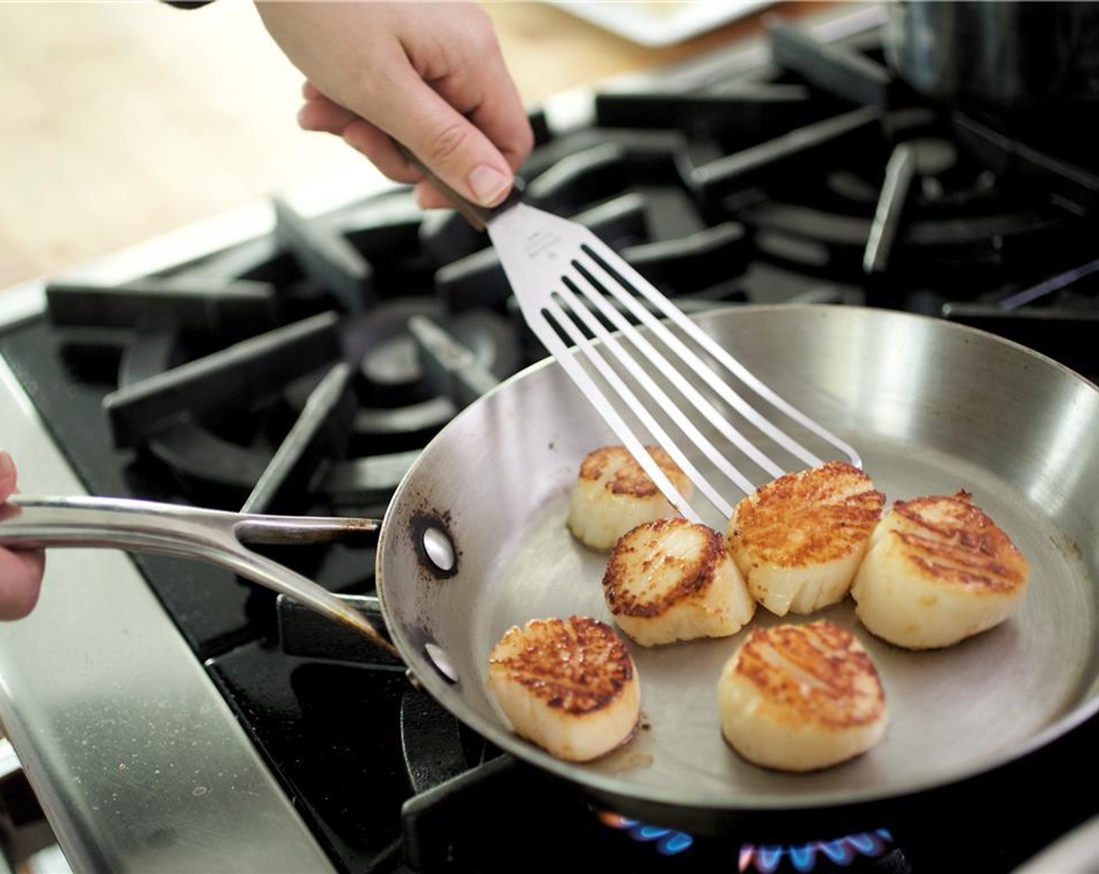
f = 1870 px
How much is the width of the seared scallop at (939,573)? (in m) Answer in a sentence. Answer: Edge to edge, the seared scallop at (939,573) spans 0.043 metres.
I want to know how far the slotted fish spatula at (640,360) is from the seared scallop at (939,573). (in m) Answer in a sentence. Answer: Measured point to point, the slotted fish spatula at (640,360) and the seared scallop at (939,573) are 0.146 metres apart.
